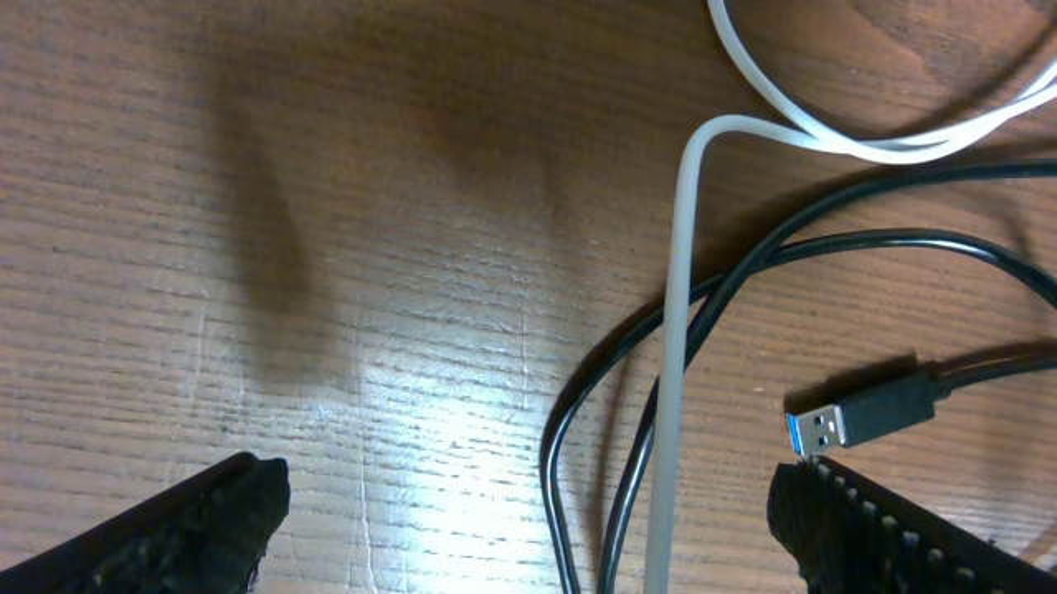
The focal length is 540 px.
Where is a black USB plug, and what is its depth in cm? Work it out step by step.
Position in the image: (894, 405)
Endpoints: (792, 439), (941, 389)
Size in the image = sqrt((941 - 792)^2 + (439 - 389)^2) = 157 px
Actual size: about 4.3 cm
Distance from the camera = focal length * actual size / size in the image = 540 * 4.3 / 157 = 14.8 cm
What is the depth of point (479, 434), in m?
0.14
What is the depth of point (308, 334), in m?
0.12
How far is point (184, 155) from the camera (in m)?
0.11
